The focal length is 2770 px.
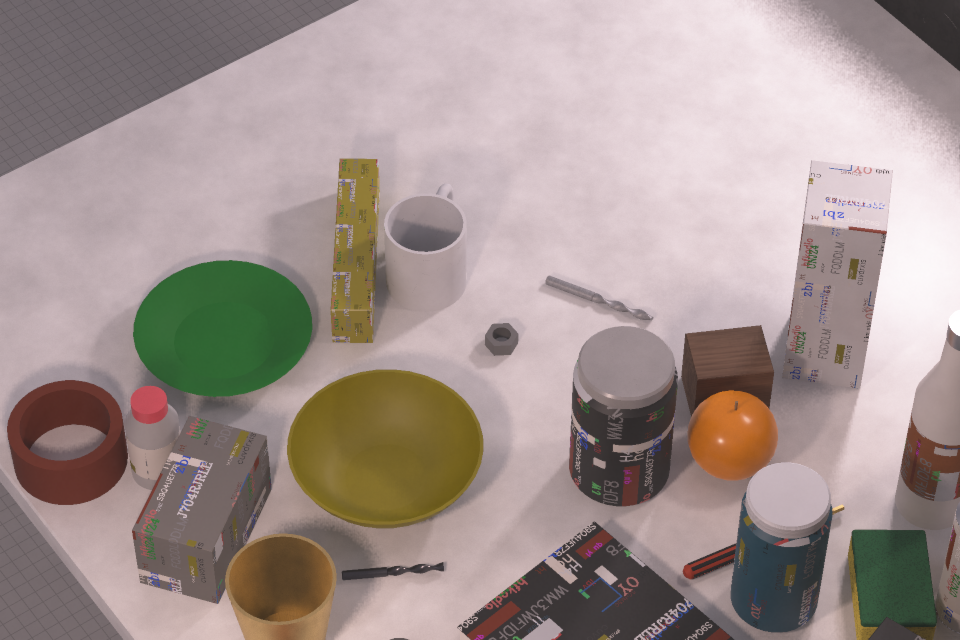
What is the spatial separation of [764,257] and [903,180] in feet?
0.546

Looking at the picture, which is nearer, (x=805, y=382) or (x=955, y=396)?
(x=955, y=396)

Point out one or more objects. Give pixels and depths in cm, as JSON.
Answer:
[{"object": "box", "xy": [202, 509], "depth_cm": 223.6}, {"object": "bowl", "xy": [385, 448], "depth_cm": 236.7}]

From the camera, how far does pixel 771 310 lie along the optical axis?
8.117 ft

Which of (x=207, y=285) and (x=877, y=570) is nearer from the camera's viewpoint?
(x=877, y=570)

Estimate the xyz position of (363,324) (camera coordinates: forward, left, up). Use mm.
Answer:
(2428, 102, -4)

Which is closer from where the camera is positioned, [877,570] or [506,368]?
[877,570]

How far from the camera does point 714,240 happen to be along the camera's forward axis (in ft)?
8.295

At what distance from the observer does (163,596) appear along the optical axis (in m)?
2.272

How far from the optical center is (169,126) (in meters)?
2.620

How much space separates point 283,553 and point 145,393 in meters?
0.189

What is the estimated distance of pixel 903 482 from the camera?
7.552 feet

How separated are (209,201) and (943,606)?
779 mm

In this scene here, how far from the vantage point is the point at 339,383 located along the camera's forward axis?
92.84 inches

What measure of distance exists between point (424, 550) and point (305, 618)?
0.593ft

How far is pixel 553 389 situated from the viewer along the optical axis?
2414 millimetres

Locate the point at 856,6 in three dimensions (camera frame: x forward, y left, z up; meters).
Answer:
(2.730, -0.371, 0.309)

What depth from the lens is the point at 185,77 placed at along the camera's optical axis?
147.12 inches
